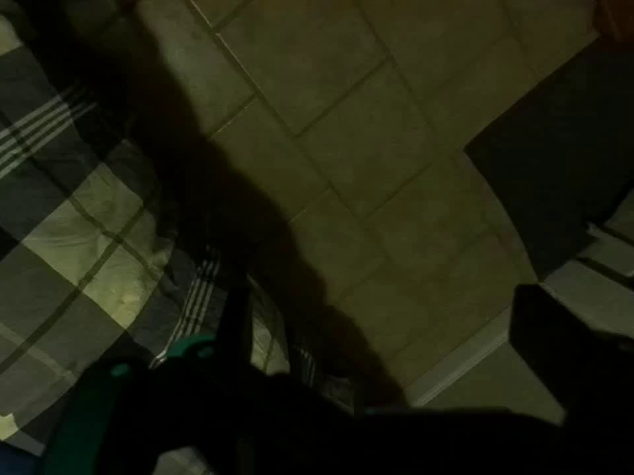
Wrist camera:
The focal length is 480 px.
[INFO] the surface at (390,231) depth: 1.19 m
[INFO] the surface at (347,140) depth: 1.05 m
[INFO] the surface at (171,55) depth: 0.88 m
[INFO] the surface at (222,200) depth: 1.03 m
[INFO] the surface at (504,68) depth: 1.07 m
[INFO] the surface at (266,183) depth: 1.04 m
